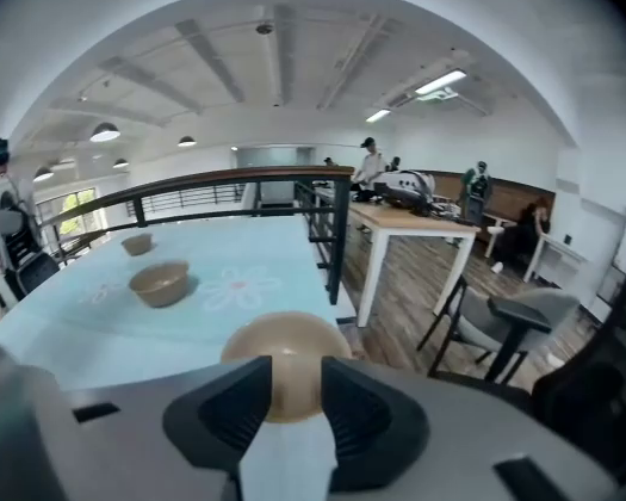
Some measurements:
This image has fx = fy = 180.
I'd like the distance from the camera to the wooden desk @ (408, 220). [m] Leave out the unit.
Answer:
1.00
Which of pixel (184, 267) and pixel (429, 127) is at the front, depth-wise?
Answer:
pixel (184, 267)
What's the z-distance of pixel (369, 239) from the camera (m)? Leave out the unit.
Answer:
3.14
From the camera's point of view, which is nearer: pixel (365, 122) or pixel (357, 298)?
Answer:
pixel (357, 298)
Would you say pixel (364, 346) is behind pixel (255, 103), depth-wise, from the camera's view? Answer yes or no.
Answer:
no
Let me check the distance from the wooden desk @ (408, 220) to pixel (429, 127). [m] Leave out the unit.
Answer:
4.97
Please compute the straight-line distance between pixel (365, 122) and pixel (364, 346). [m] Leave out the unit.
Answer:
6.11
